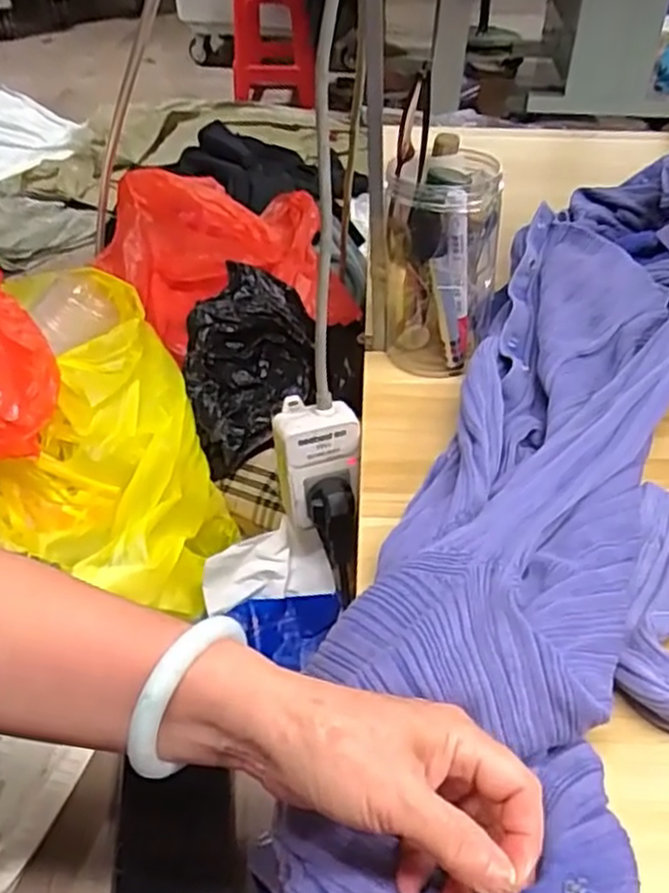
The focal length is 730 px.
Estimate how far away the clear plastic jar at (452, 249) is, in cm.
56.5
